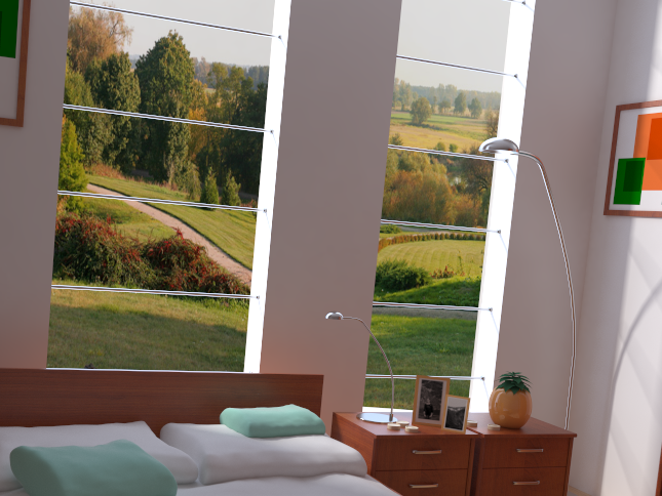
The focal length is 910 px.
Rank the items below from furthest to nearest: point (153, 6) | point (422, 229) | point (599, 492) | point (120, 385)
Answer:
point (422, 229) → point (153, 6) → point (599, 492) → point (120, 385)

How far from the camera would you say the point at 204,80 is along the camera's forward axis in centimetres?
580

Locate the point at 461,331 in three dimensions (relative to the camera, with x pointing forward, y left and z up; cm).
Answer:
(622, -88, -57)

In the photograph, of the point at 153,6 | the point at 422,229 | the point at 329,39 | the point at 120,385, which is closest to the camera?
the point at 120,385

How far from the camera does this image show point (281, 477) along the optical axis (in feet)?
9.88

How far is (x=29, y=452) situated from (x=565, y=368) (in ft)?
9.27

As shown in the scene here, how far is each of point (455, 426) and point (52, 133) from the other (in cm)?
190

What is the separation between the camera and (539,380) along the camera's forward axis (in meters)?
4.47

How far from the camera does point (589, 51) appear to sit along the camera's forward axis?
4461 millimetres

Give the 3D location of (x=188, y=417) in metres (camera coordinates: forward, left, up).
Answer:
(3.47, 0.55, -0.66)

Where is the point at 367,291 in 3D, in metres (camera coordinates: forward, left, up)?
(4.05, -0.16, -0.19)

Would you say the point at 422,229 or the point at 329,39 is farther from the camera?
the point at 422,229

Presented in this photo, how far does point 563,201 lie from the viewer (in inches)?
175

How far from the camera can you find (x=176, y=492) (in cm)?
268

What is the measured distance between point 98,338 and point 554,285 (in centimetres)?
282

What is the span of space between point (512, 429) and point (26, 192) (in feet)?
6.92

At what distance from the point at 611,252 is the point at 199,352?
2.71 m

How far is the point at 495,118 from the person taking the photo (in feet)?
20.3

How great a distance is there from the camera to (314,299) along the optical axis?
3.94 m

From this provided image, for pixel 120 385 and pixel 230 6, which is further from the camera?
pixel 230 6

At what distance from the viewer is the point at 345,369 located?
13.2 feet

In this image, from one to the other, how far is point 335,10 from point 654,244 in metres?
1.74

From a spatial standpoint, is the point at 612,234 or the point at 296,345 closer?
the point at 296,345
